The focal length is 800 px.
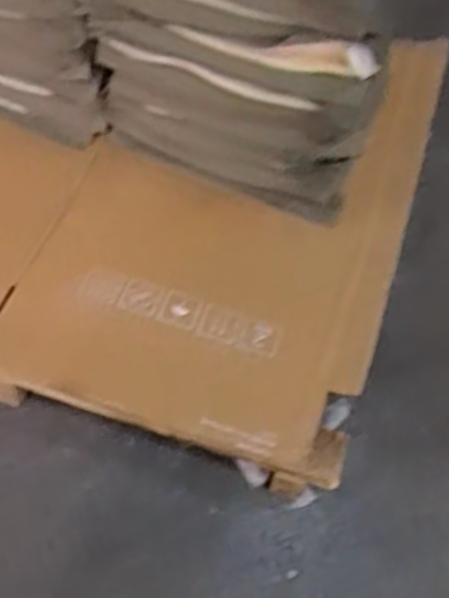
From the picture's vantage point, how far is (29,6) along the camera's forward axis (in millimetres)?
1357

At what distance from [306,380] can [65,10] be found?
28.72 inches

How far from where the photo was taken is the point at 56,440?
130.7 cm

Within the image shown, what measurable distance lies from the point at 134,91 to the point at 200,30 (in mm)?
211

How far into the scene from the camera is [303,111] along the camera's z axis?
50.69 inches

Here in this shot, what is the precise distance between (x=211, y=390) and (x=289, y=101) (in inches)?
18.95

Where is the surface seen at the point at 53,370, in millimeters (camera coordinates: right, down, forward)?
(-276, 116, 1284)

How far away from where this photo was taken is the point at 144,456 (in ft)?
4.287

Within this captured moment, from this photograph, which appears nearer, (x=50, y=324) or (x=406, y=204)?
(x=50, y=324)

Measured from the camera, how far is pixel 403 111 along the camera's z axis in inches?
64.57

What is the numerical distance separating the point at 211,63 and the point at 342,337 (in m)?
0.490

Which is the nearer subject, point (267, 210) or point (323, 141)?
point (323, 141)

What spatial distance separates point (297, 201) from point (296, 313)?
23.4 centimetres

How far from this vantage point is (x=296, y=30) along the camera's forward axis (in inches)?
47.17

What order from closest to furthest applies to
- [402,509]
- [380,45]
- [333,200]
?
[380,45] → [402,509] → [333,200]

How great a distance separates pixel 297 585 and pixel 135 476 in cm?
29.6

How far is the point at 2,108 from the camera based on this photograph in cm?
158.6

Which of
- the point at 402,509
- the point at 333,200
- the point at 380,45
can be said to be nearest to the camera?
the point at 380,45

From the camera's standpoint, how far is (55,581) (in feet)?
3.944

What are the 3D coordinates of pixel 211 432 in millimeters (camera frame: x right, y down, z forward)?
(-20, 203, 1232)

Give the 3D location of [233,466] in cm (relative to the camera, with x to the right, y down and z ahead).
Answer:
(1.3, 26.7, 129.4)

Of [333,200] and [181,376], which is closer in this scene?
[181,376]

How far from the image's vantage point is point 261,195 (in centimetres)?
147.9
